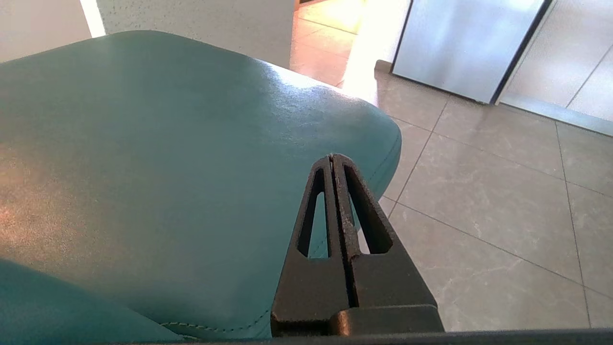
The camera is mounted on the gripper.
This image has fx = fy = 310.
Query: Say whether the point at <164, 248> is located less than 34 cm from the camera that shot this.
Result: Yes
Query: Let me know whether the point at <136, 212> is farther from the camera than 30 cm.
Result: No
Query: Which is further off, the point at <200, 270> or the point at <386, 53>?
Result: The point at <386, 53> lies farther out.
